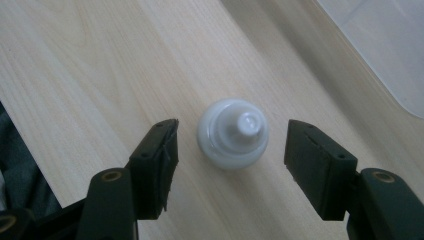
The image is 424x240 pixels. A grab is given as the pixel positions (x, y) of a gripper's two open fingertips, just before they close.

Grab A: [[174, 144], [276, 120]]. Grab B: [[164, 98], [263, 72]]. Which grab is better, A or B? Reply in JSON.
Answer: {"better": "A", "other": "misses"}

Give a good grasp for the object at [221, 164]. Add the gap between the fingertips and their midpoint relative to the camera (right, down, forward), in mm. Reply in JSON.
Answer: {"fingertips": [[179, 155], [270, 116]], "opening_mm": 51, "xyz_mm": [7, 8, 111]}

